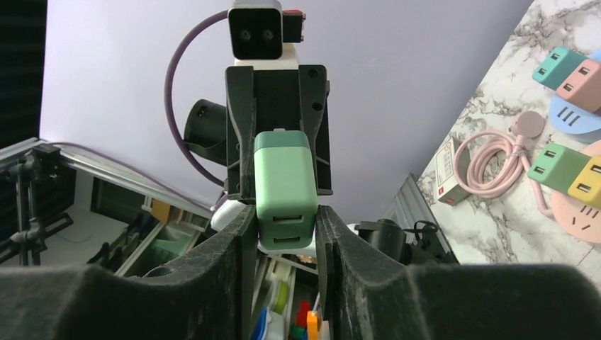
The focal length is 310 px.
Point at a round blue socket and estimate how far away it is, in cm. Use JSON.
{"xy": [575, 120], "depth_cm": 33.8}
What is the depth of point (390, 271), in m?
0.069
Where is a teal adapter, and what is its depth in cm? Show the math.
Position in the image: (284, 175)
Endpoints: (282, 130), (289, 248)
Span in the image = √((289 - 282)² + (248 - 130)²) = 118 px
True span ≈ 5.5 cm
Distance = focal length × true span / span in the image = 310 × 5.5 / 118 = 14.4 cm
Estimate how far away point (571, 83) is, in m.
0.305
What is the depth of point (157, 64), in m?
0.684
